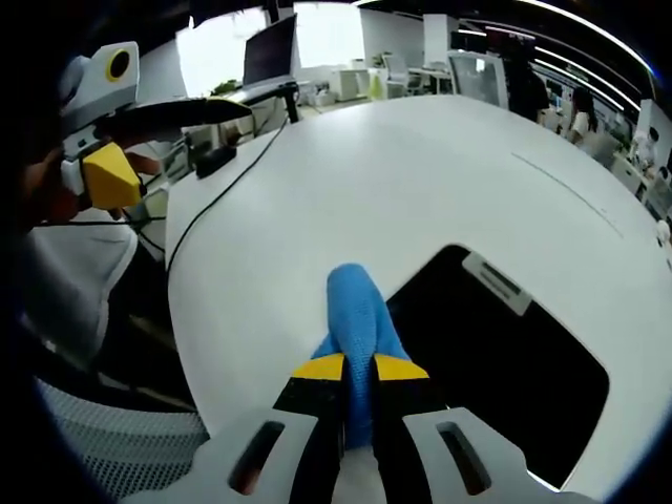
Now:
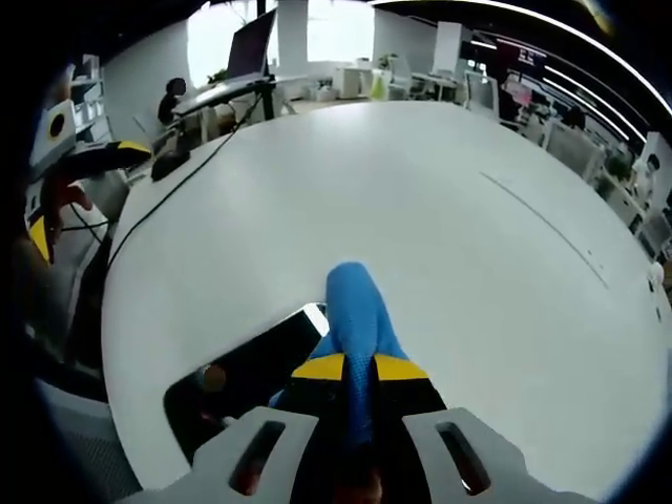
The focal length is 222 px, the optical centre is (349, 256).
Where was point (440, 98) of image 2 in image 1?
[438, 90]
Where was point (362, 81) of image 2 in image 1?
[359, 81]
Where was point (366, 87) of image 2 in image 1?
[364, 87]
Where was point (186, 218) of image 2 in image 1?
[270, 200]
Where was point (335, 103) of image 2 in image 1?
[338, 106]
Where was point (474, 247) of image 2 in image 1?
[526, 205]
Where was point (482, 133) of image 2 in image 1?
[497, 120]
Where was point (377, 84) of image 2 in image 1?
[374, 83]
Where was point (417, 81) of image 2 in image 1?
[414, 76]
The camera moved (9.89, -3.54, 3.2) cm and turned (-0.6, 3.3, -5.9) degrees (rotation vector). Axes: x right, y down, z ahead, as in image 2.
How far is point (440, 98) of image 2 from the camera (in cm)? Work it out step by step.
Same point in image 1: (438, 90)
Lens distortion: too large to triangulate
Estimated depth: about 261.3 cm
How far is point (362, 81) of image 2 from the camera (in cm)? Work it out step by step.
Same point in image 1: (359, 81)
Lens distortion: too large to triangulate
Estimated depth: about 332.9 cm
